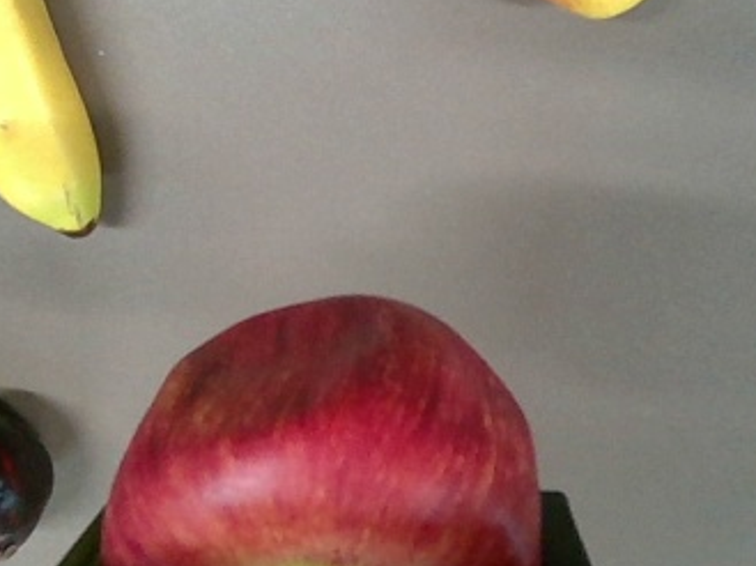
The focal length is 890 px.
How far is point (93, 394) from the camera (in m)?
0.333
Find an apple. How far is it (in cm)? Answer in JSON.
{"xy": [322, 528], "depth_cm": 11.4}
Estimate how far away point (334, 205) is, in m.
0.304
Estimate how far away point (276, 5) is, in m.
0.283
